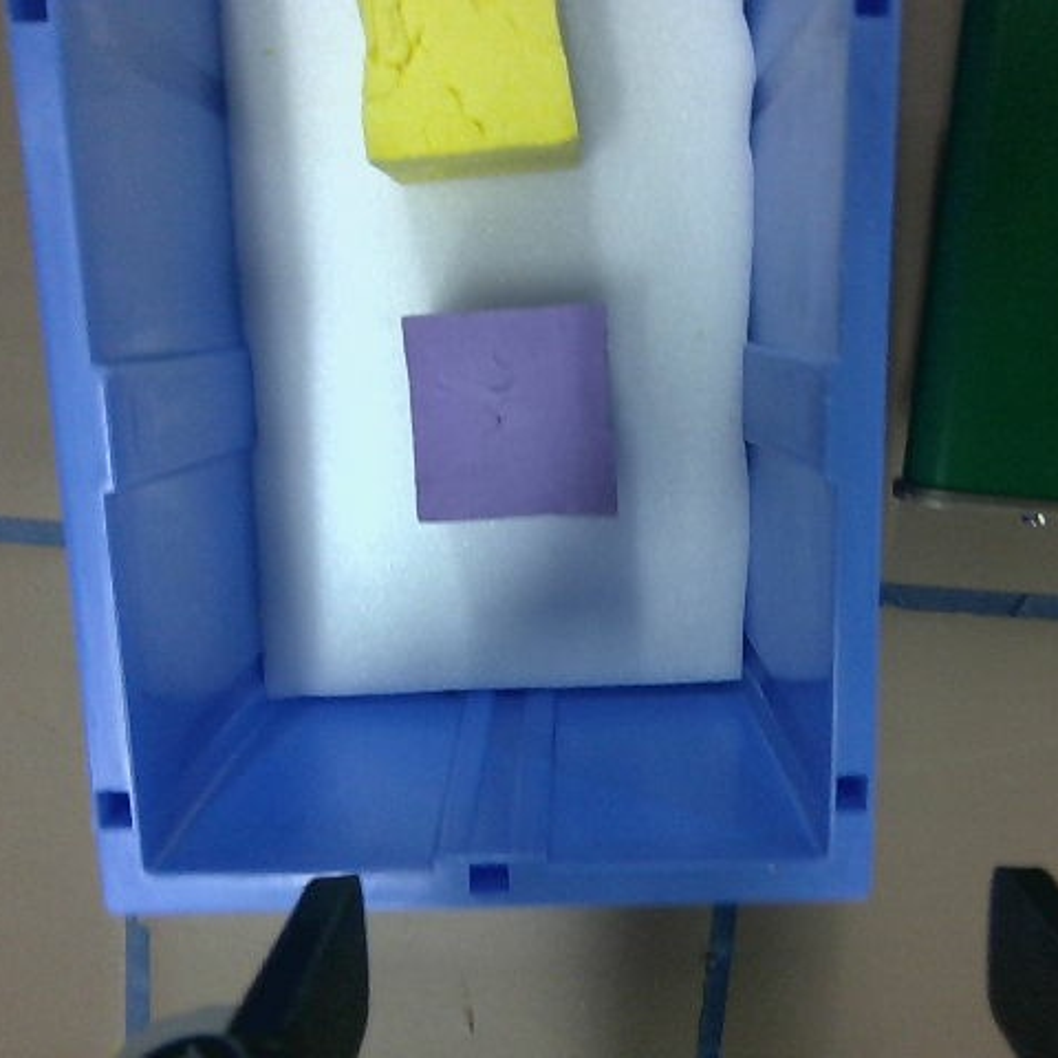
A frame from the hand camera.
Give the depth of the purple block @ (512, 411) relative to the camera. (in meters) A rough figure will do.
0.30 meters or so.
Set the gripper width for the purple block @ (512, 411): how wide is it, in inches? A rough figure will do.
I'd say 2 inches.
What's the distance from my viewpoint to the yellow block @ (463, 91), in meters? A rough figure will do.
Somewhere near 0.28 meters.
